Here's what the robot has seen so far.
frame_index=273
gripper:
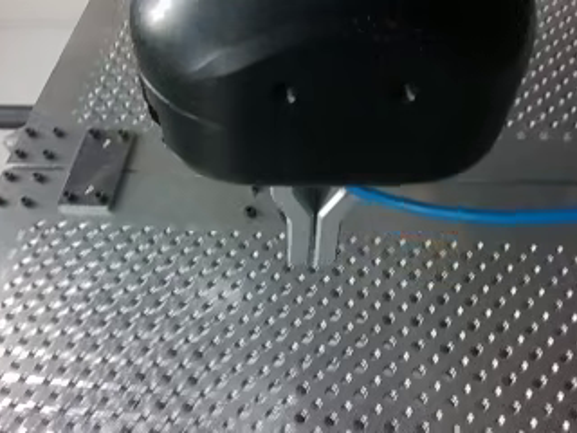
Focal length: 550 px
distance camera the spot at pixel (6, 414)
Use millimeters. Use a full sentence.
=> The depth of the spot at pixel (6, 414) is 387 mm.
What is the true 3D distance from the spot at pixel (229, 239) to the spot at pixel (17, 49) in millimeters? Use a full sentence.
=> The distance separating the spot at pixel (229, 239) and the spot at pixel (17, 49) is roughly 1729 mm.
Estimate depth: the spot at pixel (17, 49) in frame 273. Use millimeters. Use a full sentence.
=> From where the picture was taken, the spot at pixel (17, 49) in frame 273 is about 1843 mm away.
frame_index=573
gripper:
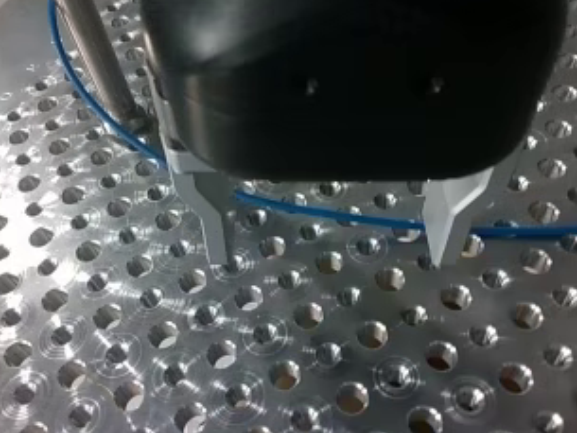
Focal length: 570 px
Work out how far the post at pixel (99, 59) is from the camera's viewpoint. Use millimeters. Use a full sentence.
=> The picture puts the post at pixel (99, 59) at a depth of 202 mm.
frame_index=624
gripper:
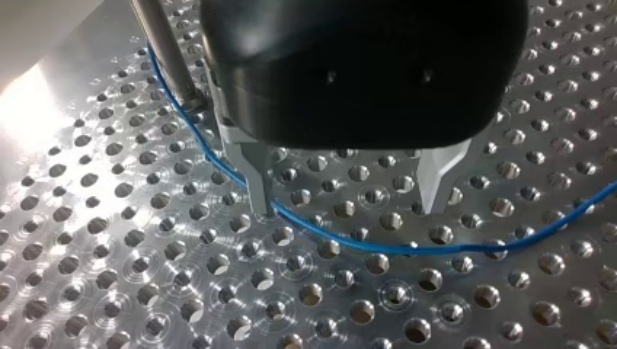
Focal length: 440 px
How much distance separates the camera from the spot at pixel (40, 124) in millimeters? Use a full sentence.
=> The distance from the camera to the spot at pixel (40, 124) is 238 mm.
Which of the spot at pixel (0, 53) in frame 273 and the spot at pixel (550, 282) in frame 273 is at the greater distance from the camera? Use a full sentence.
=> Seen from the camera, of the spot at pixel (0, 53) in frame 273 and the spot at pixel (550, 282) in frame 273 the further one is the spot at pixel (0, 53) in frame 273.
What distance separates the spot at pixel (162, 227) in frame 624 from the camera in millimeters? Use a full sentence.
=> The distance from the camera to the spot at pixel (162, 227) in frame 624 is 191 mm.
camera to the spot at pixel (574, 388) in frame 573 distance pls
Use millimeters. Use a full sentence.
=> From where the picture was taken, the spot at pixel (574, 388) in frame 573 is about 154 mm away.
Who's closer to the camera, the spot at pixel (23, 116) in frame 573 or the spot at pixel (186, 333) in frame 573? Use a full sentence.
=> Of the spot at pixel (23, 116) in frame 573 and the spot at pixel (186, 333) in frame 573, nearest the camera position is the spot at pixel (186, 333) in frame 573.
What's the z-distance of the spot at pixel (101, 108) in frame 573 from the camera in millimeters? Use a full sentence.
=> The depth of the spot at pixel (101, 108) in frame 573 is 231 mm.
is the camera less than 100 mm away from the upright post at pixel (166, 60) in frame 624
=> No
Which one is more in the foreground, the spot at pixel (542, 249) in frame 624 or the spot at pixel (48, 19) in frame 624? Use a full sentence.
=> When the spot at pixel (542, 249) in frame 624 and the spot at pixel (48, 19) in frame 624 are compared by distance to the camera, the closer is the spot at pixel (542, 249) in frame 624.
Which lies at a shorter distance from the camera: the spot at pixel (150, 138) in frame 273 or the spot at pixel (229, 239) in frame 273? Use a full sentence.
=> When the spot at pixel (150, 138) in frame 273 and the spot at pixel (229, 239) in frame 273 are compared by distance to the camera, the closer is the spot at pixel (229, 239) in frame 273.
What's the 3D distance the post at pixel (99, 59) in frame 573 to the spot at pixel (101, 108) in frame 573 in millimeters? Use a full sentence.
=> The vector from the post at pixel (99, 59) in frame 573 to the spot at pixel (101, 108) in frame 573 has a length of 33 mm.
